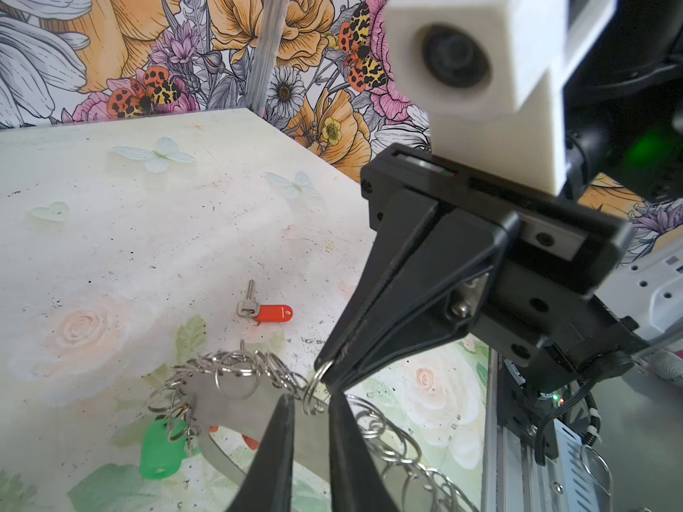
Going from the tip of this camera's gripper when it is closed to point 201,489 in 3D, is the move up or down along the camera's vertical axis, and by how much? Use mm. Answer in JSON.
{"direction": "down", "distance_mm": 114}

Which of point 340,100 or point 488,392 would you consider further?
point 340,100

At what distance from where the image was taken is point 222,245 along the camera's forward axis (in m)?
0.378

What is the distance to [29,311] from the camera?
229mm

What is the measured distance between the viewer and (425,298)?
107 mm

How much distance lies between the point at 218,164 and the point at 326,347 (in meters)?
0.488

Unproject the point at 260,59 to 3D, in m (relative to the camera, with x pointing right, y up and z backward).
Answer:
(-0.213, 0.480, -0.715)

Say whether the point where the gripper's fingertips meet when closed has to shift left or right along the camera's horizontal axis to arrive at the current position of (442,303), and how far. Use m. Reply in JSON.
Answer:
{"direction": "right", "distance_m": 0.055}

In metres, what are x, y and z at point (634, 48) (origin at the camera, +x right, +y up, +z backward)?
(0.113, 0.075, -0.121)

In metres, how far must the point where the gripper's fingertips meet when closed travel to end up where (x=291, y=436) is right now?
0.017

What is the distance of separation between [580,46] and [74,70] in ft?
2.044

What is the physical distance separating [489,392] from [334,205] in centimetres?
37.2

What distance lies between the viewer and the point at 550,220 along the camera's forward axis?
113mm

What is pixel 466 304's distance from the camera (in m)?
0.132

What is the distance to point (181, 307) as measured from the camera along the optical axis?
0.964 feet

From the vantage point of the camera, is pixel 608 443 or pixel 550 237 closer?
pixel 550 237

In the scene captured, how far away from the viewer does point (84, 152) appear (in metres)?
0.382

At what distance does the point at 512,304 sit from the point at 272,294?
0.916ft

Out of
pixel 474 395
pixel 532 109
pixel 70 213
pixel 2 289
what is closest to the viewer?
pixel 532 109

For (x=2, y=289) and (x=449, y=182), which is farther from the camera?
(x=2, y=289)

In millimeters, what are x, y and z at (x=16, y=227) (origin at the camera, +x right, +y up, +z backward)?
(-346, 28, -271)

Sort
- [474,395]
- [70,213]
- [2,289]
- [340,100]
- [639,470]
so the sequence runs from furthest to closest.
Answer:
1. [340,100]
2. [639,470]
3. [474,395]
4. [70,213]
5. [2,289]

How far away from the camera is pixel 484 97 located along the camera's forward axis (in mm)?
74

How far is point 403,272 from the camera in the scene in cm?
11.2

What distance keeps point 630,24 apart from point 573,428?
47.7 centimetres

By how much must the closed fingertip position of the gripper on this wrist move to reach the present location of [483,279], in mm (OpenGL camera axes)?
(65, 39, -24)

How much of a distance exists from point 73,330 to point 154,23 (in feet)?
1.681
